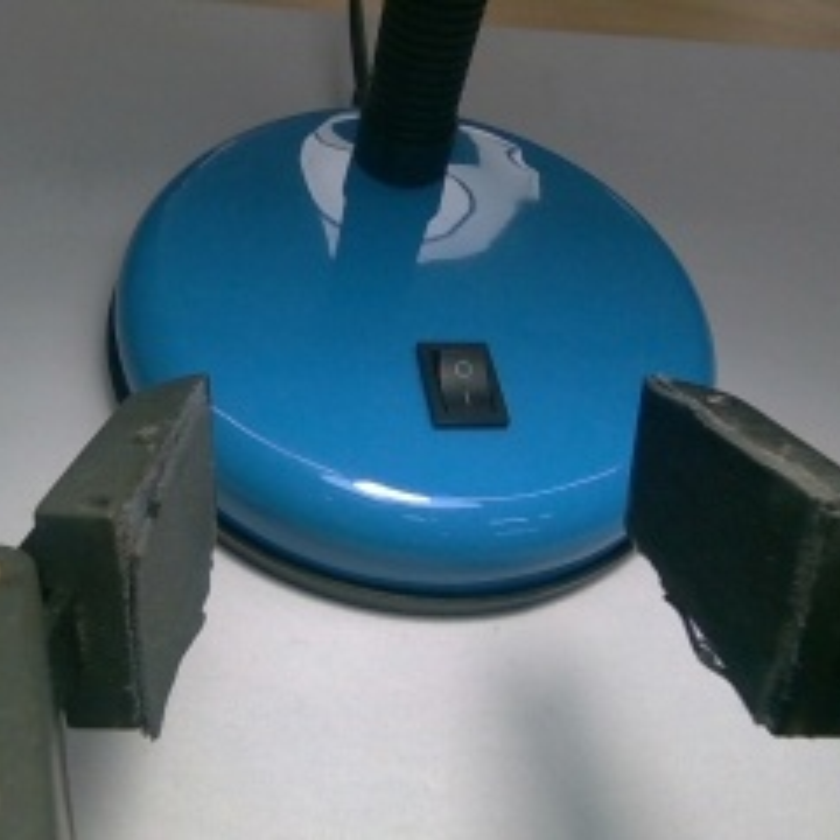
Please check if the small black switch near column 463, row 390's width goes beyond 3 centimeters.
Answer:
No
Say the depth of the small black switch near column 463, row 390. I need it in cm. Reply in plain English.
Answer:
Approximately 15.1 centimeters.
